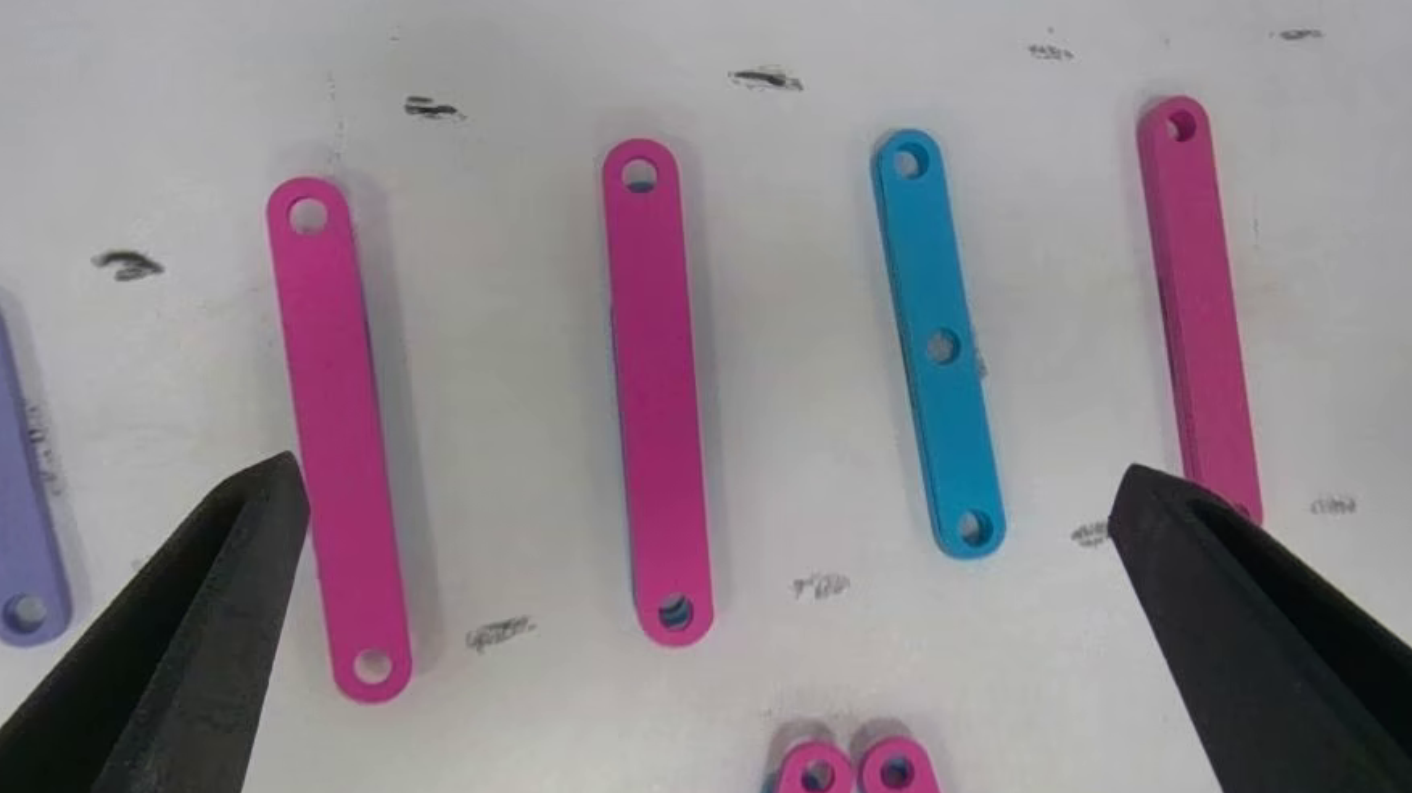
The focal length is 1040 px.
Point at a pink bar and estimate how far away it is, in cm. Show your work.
Position in the image: (311, 256)
Opposite edges: (299, 445), (380, 434)
Size in pixels = sqrt((380 - 299)**2 + (445 - 434)**2) = 82 px
Physical size ~ 2.0 cm
Depth = focal length * physical size / size in pixels = 1040 * 2.0 / 82 = 25.4 cm
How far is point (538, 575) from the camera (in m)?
0.278
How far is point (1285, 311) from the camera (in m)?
0.306
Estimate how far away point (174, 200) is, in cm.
26.4
